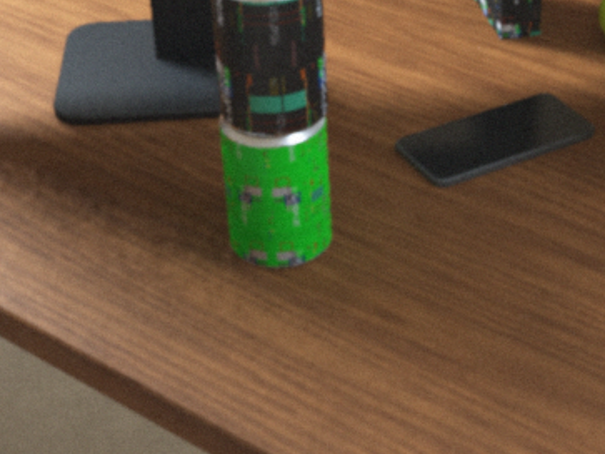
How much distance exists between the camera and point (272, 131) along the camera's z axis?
3.512 ft

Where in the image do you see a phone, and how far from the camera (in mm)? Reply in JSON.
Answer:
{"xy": [494, 139], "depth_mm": 1254}

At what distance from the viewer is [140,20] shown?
4.748 ft

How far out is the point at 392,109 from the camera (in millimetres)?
1316

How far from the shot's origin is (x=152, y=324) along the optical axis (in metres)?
1.097

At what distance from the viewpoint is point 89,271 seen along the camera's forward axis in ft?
3.778
